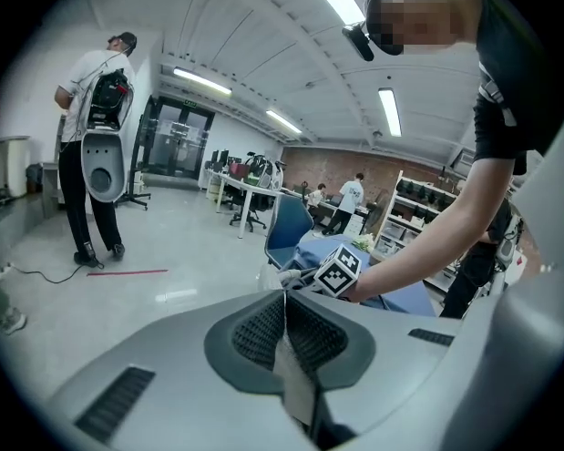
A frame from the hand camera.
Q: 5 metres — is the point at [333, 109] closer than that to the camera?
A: yes
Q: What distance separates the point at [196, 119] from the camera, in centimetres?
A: The camera is 329 centimetres from the point at [196, 119].
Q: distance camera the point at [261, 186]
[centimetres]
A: Its depth is about 181 centimetres.
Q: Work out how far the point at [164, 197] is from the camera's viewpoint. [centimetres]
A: It's 259 centimetres away.
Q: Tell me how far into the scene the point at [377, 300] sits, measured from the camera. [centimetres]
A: I'd estimate 37 centimetres.
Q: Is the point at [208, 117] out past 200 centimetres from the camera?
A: yes
